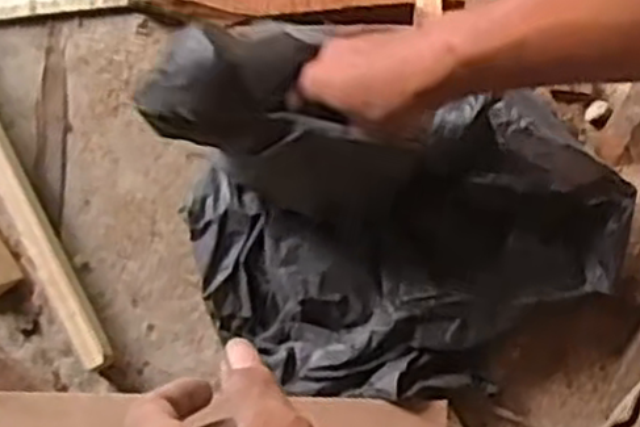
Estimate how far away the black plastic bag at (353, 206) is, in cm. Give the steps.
Opposite edges: (185, 209), (636, 206)
Physical size ≈ 30.2 cm
Size in the image = √((636 − 185)² + (209 − 206)²) = 451 px
Focal length ≈ 960 px
Distance = focal length × physical size ÷ size in the image = 960 × 30.2 ÷ 451 = 64.3 cm
